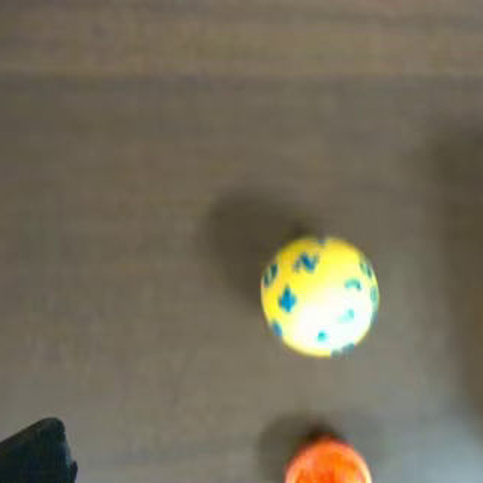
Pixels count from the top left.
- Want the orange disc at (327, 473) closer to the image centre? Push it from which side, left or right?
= right
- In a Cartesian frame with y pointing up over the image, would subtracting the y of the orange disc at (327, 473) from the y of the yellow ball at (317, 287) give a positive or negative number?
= positive
